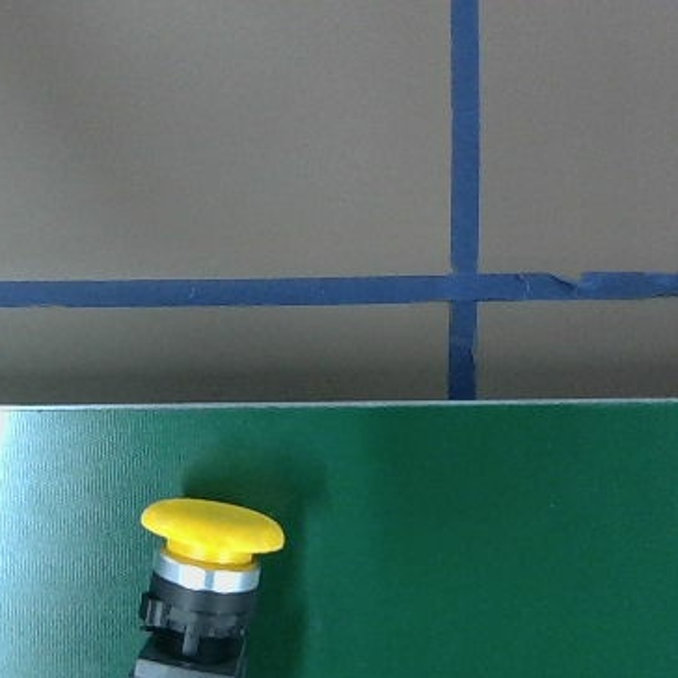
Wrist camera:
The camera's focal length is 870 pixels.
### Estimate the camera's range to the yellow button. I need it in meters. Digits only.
0.234

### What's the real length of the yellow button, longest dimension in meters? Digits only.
0.039

